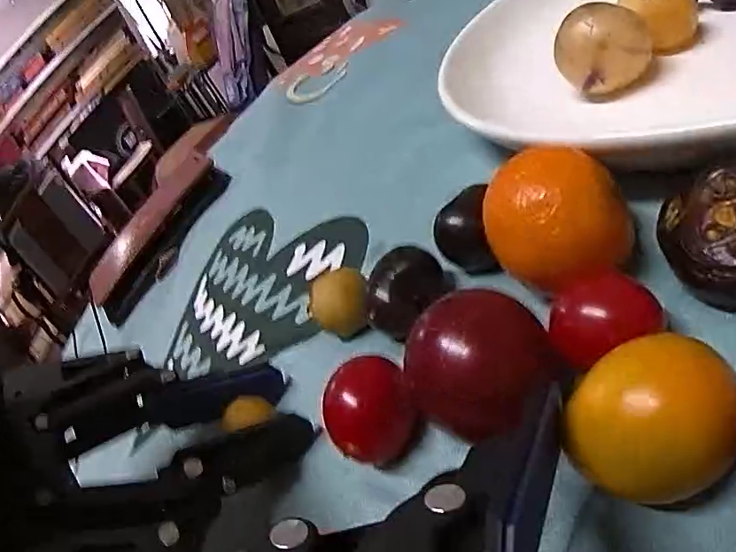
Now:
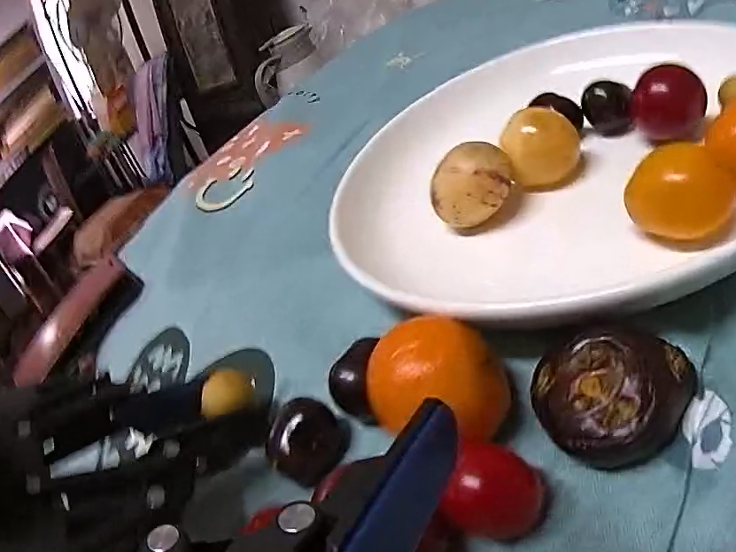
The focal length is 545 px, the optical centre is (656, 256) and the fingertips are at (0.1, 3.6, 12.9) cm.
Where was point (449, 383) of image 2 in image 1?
[572, 205]
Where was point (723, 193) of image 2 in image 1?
out of view
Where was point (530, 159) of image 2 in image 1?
[650, 21]
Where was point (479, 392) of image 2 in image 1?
[604, 221]
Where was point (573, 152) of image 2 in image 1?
[691, 20]
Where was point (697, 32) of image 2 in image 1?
out of view
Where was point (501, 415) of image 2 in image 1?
[627, 249]
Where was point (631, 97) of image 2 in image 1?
out of view
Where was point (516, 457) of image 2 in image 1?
[643, 289]
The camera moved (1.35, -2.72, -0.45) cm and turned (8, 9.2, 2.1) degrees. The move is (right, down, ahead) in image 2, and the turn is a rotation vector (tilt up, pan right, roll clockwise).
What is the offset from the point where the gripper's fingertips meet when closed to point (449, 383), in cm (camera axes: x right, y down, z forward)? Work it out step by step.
Same point in image 1: (572, 205)
Lens distortion: too large to triangulate
Depth ≈ 14.1 cm
Right of the camera ≈ -5.8 cm
Down from the camera ≈ 3.5 cm
Offset = (right, down, depth) − fingertips = (-5.8, 3.5, 14.1) − (0.1, 3.6, 12.9) = (-5.9, -0.1, 1.2) cm
Between the fingers? no
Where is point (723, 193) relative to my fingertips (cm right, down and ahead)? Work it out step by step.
Same point in image 1: out of view, so can't triangulate
Depth ≈ 19.4 cm
Right of the camera = (x − centre x) × depth ÷ focal length = (723 − 656) × 19.4 ÷ 545 = 2.4 cm
Down from the camera = (y − centre y) × depth ÷ focal length = (193 − 256) × 19.4 ÷ 545 = -2.2 cm
Offset = (right, down, depth) − fingertips = (2.4, -2.2, 19.4) − (0.1, 3.6, 12.9) = (2.3, -5.8, 6.5) cm
Between the fingers? no
